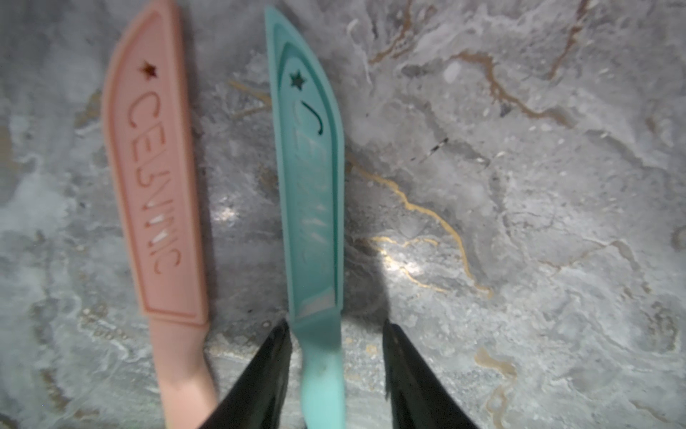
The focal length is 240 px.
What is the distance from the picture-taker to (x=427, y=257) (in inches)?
3.55

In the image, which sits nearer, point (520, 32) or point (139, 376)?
point (520, 32)

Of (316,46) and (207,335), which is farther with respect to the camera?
(207,335)

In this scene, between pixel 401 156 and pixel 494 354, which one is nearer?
pixel 401 156

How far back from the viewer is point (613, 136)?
0.081 meters

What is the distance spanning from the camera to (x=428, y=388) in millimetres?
64

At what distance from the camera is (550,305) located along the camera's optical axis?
0.343 feet

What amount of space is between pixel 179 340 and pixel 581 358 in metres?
0.182

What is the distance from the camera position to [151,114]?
0.062 meters

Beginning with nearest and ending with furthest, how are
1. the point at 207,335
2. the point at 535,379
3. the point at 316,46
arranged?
the point at 316,46
the point at 207,335
the point at 535,379

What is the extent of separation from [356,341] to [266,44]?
0.104 m

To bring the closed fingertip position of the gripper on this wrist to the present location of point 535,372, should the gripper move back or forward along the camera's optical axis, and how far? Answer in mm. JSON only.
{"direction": "forward", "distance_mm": 24}

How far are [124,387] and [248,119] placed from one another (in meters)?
0.117

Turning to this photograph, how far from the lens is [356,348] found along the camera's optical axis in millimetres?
102

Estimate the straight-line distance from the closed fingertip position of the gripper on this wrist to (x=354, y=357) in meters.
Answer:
0.017

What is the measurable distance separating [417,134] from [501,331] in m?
0.094

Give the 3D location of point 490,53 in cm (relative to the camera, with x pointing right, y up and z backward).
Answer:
(4.4, 4.0, -6.8)

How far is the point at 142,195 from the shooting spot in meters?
0.069

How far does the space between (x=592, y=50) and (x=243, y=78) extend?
0.334 feet

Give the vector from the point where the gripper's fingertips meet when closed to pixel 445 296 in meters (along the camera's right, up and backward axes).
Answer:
(0.044, 0.015, -0.002)

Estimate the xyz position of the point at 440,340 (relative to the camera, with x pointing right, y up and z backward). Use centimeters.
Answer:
(4.5, -5.7, -10.6)

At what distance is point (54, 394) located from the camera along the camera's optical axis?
3.83 inches

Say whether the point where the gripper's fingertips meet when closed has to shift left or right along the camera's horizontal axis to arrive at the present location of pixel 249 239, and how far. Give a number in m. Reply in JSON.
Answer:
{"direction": "left", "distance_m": 0.030}

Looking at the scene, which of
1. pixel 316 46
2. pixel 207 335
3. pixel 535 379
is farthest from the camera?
pixel 535 379

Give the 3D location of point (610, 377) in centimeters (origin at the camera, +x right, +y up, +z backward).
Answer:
(14.3, -8.6, -12.6)

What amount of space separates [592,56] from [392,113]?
0.203 ft

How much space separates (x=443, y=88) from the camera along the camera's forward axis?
71mm
